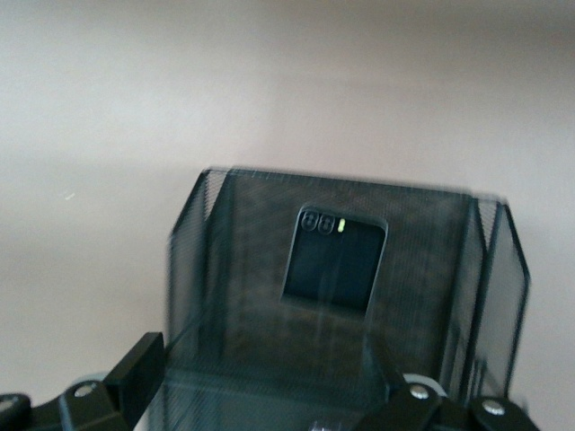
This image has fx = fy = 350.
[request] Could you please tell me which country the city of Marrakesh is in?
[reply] Marrakesh is in Morocco.
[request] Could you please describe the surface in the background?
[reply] A plain, pale surface
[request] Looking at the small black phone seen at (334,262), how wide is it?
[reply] The physical width of the small black phone seen at (334,262) comes out to 6.9 centimeters.
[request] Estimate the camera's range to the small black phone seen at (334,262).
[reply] The z-distance from the camera to the small black phone seen at (334,262) is 28.0 centimeters.
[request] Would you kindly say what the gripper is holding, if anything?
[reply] The gripper doesn't appear to be holding anything, as its jaws are apart.
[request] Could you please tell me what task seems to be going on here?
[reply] The gripper seems to be putting a phone into a mesh container or taking it out.
